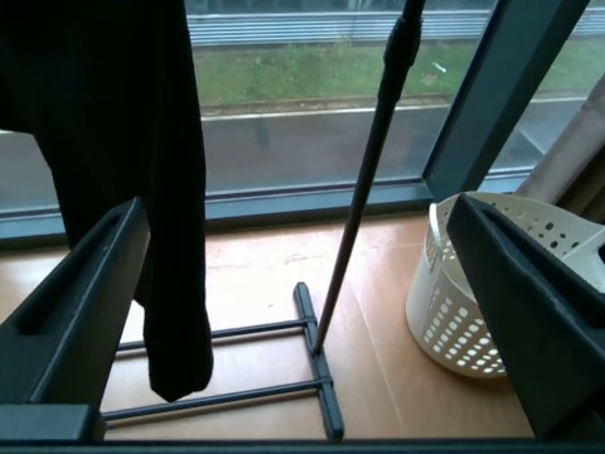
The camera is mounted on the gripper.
Input: Need depth of the spot at [255, 86] from the camera.
[a] 184.1 centimeters [b] 101.4 centimeters
Output: b
Input: What's the 3D distance the spot at [46, 138] to the spot at [445, 425]?
[a] 156.5 centimeters [b] 99.6 centimeters
Output: b
Input: Along the viewing direction, how far away is the spot at [445, 425]?
[a] 47.9 centimeters [b] 97.6 centimeters [c] 199.0 centimeters
Output: b
Input: Estimate the camera's range to the spot at [503, 112].
[a] 72.2 centimeters [b] 105.4 centimeters
Output: b
Input: Depth check: is the spot at [460, 80] in front of the spot at [46, 138] from the camera's point of view?
[a] No [b] Yes
Output: a
Input: Calculate the distance from the spot at [460, 80] to the spot at [503, 112].
[a] 25.9 centimeters [b] 11.4 centimeters [c] 17.2 centimeters
Output: c
Input: Give an estimate of the distance between the spot at [250, 177] and the spot at [502, 95].
[a] 211.2 centimeters [b] 146.0 centimeters [c] 100.8 centimeters [d] 69.7 centimeters
Output: d
Input: Is the spot at [250, 177] or the spot at [502, 95] the nearer one?
[a] the spot at [250, 177] [b] the spot at [502, 95]
Output: b
